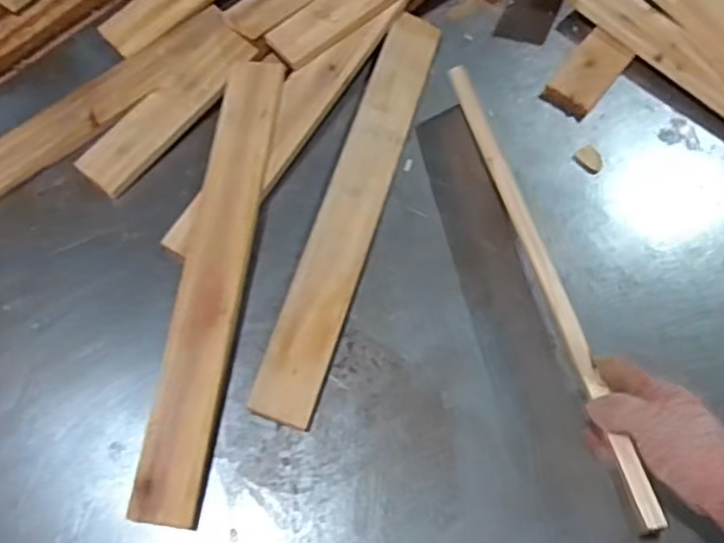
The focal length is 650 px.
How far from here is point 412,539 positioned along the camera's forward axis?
22.30 inches

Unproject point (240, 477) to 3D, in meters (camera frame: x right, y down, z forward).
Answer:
(-0.111, 0.188, 0.589)

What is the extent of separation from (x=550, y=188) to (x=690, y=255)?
0.16m

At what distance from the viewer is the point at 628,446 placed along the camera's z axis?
50.9 centimetres

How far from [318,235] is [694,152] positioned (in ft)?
1.41

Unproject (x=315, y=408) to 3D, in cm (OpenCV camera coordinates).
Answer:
(-4.3, 12.8, 60.5)

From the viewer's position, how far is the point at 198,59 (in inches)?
29.04

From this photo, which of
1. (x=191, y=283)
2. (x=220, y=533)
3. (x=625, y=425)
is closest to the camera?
(x=625, y=425)

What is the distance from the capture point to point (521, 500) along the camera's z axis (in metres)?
0.58

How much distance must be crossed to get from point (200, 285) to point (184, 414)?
0.12 meters

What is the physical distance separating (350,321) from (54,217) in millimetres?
322

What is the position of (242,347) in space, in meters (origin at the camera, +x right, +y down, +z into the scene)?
(-0.117, 0.075, 0.634)

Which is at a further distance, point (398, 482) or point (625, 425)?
point (398, 482)

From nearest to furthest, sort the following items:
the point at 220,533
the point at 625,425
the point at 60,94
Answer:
1. the point at 625,425
2. the point at 220,533
3. the point at 60,94

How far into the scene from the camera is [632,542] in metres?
0.56

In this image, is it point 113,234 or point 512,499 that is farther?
point 113,234

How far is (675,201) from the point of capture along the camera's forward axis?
0.71 metres

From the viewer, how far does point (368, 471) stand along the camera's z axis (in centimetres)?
59.1

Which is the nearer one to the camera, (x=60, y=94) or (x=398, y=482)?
(x=398, y=482)

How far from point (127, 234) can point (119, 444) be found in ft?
0.69

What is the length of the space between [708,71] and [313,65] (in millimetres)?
446

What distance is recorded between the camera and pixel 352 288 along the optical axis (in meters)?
0.65

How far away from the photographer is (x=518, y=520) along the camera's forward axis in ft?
1.87
